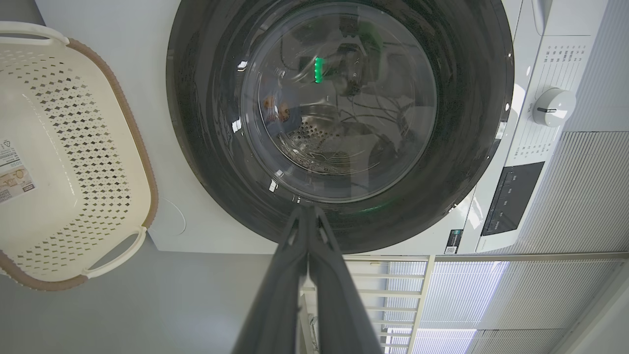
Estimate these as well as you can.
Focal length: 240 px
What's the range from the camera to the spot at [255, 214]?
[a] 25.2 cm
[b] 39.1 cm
[b]
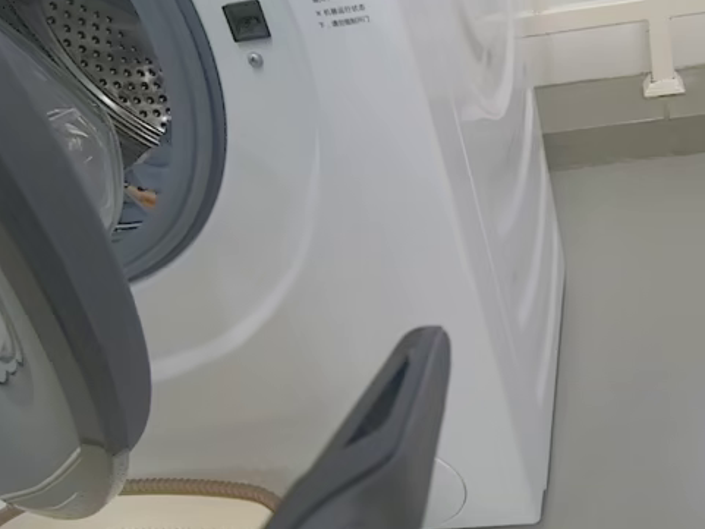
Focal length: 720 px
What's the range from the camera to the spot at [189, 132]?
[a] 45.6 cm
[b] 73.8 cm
[a]
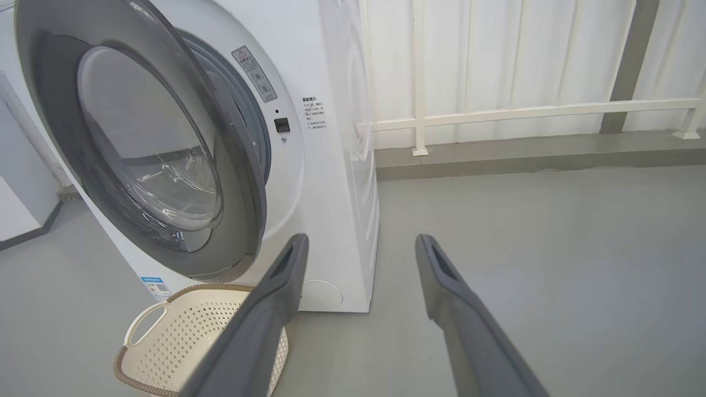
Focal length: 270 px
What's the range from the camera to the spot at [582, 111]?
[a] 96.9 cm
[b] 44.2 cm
[a]
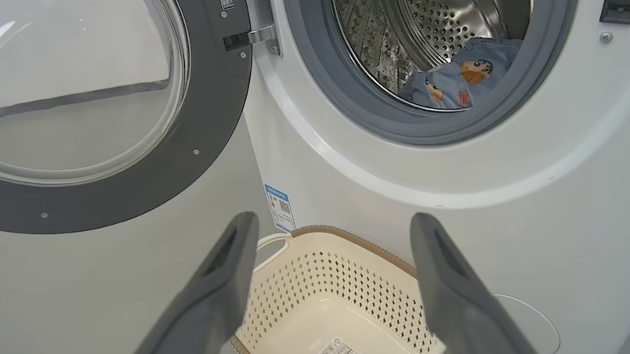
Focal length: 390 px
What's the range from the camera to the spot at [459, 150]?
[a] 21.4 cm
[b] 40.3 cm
[b]
